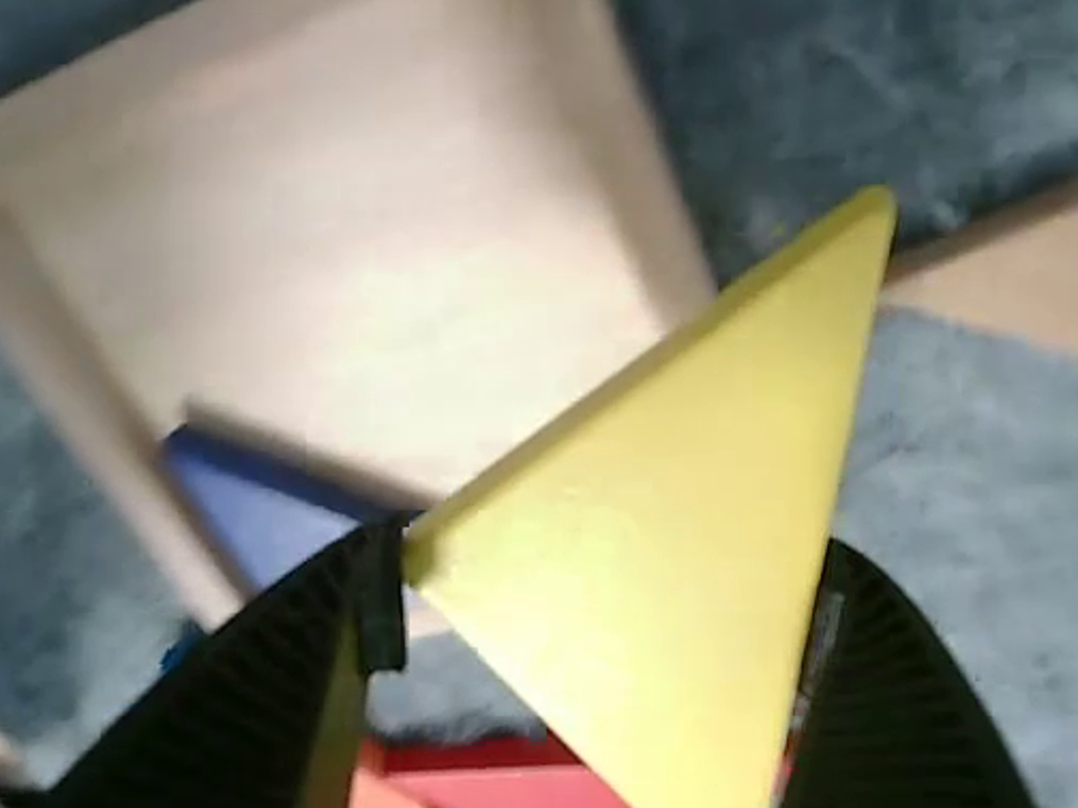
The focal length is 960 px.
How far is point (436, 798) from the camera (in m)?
0.22
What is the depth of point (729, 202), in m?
0.15
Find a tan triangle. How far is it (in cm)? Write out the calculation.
Position in the image: (1046, 277)
Edge pixels: (1021, 337), (1064, 184)
Size in the image = √((1064 − 1021)² + (337 − 184)²) = 159 px
Real size ≈ 2.3 cm
Depth = focal length × real size ÷ size in the image = 960 × 2.3 ÷ 159 = 13.9 cm
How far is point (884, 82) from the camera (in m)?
0.14
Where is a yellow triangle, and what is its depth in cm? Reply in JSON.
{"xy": [671, 504], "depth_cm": 11.0}
